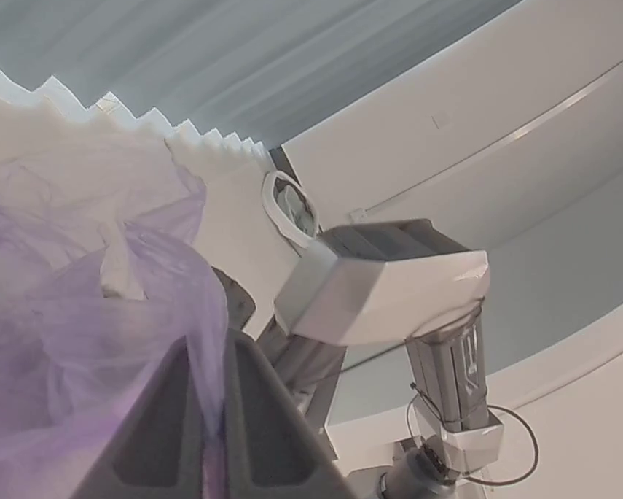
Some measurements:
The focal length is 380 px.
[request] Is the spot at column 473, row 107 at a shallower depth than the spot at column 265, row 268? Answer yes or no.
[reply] No.
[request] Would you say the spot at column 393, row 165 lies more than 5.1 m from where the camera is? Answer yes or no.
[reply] No.
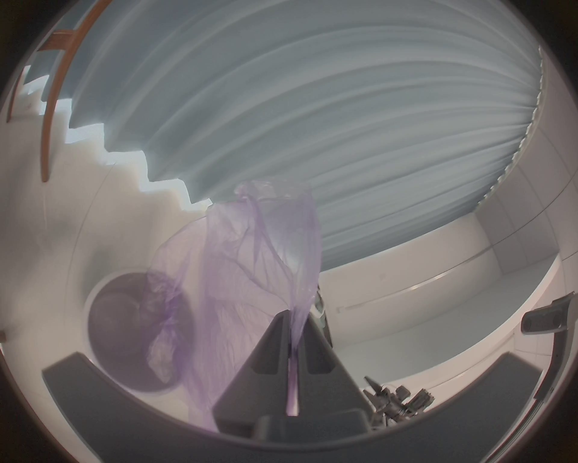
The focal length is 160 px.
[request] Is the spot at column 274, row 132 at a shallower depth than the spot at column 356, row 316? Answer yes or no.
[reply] Yes.
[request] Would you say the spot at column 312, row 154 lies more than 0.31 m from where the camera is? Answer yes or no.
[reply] Yes.
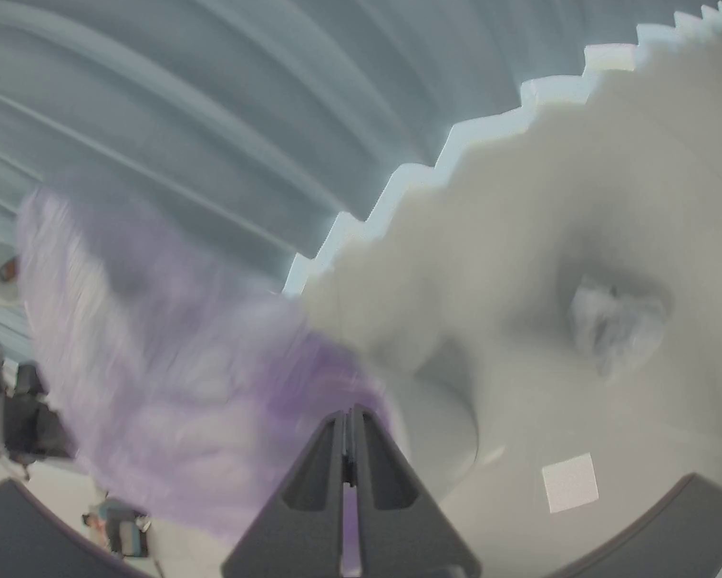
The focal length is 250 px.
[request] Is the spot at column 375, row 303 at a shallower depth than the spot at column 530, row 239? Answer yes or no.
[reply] No.
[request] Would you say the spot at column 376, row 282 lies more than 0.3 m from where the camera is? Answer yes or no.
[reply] Yes.
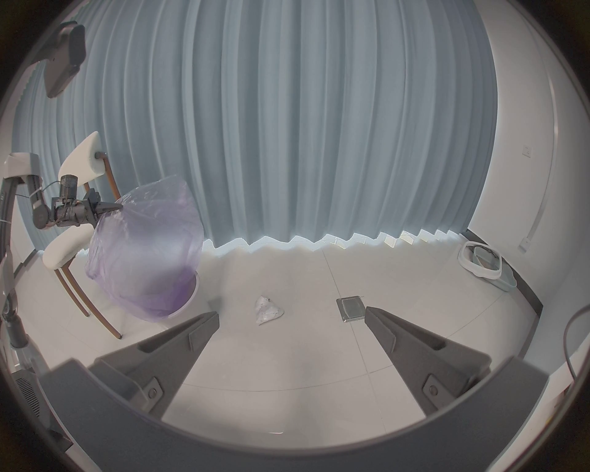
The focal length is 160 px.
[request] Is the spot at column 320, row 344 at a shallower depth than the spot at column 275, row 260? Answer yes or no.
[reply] Yes.
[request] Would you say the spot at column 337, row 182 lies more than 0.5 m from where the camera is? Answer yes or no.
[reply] Yes.
